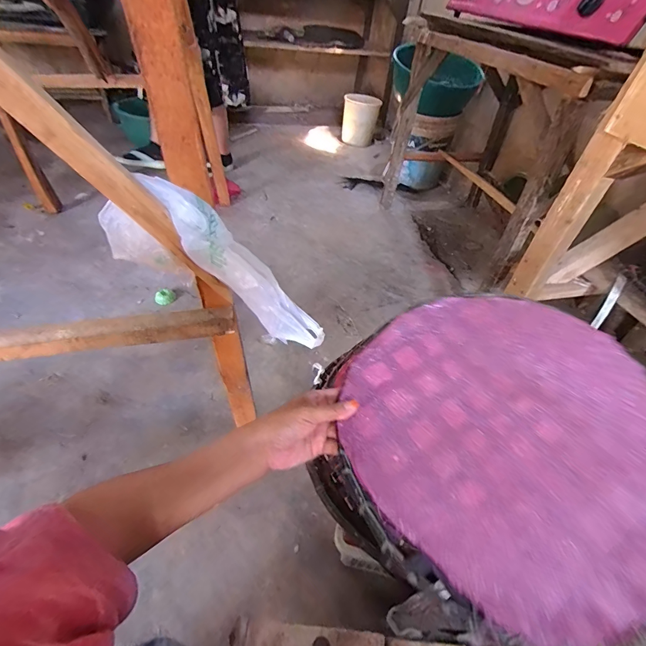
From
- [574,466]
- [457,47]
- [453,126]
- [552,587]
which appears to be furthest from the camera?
[453,126]

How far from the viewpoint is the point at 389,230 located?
1.666 metres

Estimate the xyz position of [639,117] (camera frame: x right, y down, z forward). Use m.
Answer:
(0.476, -0.309, 0.546)

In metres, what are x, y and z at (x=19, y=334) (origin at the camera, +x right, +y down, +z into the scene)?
(-0.355, 0.013, 0.425)

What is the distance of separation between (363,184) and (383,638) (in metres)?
1.972

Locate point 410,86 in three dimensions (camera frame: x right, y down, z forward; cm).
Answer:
(34.1, -91.9, 141.3)

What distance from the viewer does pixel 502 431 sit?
397mm

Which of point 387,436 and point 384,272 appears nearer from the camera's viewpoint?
point 387,436

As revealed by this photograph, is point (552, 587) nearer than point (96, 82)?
Yes

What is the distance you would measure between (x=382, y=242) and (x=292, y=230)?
394 millimetres

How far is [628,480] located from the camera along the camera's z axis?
14.23 inches

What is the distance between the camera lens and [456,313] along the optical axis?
483mm

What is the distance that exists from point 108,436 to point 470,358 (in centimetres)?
79.4

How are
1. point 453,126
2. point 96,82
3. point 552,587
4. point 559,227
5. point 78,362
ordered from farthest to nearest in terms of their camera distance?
point 453,126, point 96,82, point 78,362, point 559,227, point 552,587

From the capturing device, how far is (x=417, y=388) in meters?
0.432

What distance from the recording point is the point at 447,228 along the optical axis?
1.781 meters

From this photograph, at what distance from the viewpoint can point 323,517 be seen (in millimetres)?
717

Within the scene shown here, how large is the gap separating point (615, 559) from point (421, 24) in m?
1.574

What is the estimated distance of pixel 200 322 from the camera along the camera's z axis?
1.542ft

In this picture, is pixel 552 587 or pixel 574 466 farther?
pixel 574 466

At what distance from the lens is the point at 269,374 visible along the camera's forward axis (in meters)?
1.024

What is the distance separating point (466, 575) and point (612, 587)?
0.122 m

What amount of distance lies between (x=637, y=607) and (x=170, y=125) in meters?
0.578
